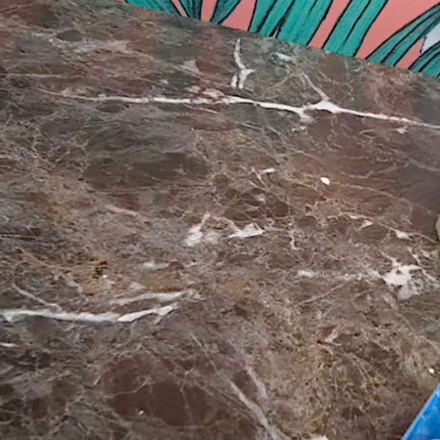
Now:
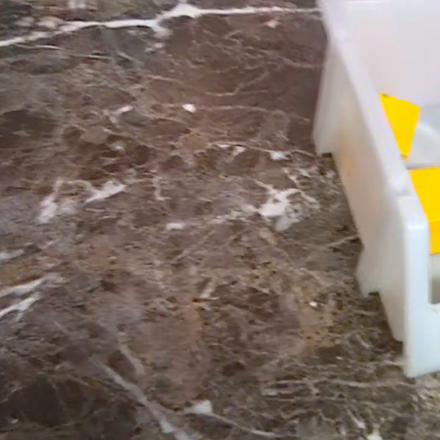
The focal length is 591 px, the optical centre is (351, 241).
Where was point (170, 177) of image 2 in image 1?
[304, 232]
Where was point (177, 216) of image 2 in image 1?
[307, 266]
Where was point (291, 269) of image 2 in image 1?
[411, 335]
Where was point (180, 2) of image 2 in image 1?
[323, 99]
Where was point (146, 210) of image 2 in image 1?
[281, 255]
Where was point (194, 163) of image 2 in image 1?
[326, 225]
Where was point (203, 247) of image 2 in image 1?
[330, 297]
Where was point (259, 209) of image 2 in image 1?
[383, 276]
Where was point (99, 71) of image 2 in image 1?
[250, 137]
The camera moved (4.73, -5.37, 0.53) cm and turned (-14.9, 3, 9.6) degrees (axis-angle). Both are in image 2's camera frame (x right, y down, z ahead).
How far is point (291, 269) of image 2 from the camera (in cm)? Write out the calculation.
In image 1: (411, 335)
Lens distortion: small, but non-square pixels can throw off triangulation
Estimated depth ≈ 30.9 cm
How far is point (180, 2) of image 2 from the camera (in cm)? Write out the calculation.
In image 1: (323, 99)
Lens distortion: small, but non-square pixels can throw off triangulation
Estimated depth ≈ 40.4 cm
